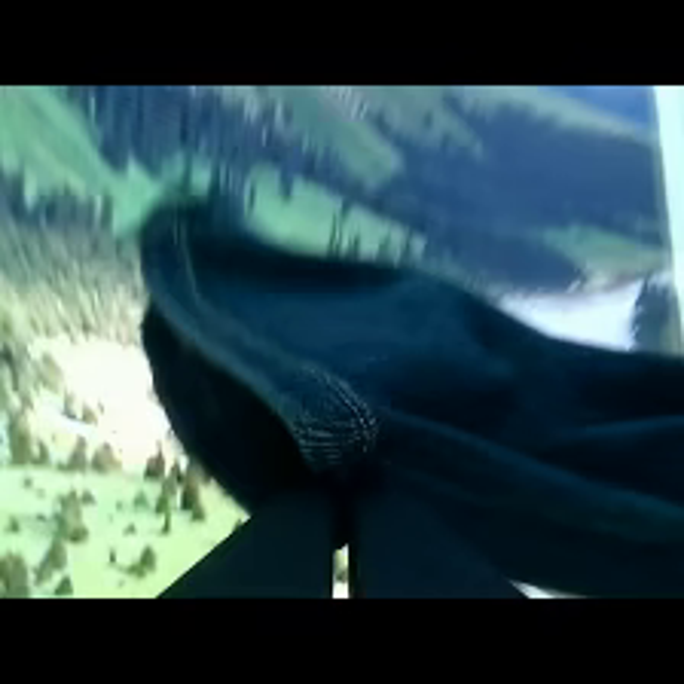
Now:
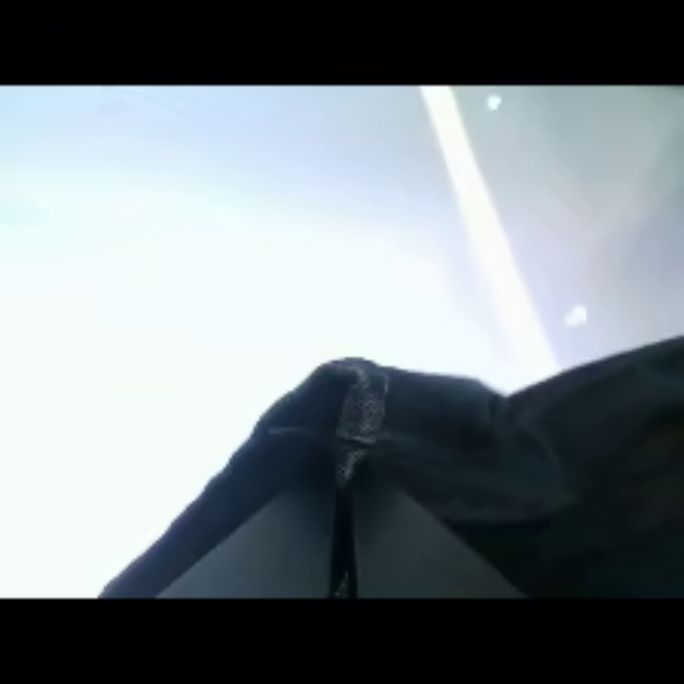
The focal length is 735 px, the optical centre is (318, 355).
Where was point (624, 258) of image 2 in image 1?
out of view
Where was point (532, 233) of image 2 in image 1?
out of view
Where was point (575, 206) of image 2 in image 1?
out of view
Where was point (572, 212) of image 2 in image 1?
out of view
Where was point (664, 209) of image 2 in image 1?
out of view
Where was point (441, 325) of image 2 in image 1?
out of view
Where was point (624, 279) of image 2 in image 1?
out of view
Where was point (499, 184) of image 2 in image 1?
out of view
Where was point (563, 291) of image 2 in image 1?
out of view
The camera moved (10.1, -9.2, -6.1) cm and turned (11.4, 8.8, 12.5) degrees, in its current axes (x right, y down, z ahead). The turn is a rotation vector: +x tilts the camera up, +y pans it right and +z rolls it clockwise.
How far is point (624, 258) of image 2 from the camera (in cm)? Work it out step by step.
In image 1: out of view, so can't triangulate
Estimated depth ≈ 81.8 cm
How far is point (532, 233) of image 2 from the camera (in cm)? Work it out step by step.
In image 1: out of view, so can't triangulate
Estimated depth ≈ 79.0 cm
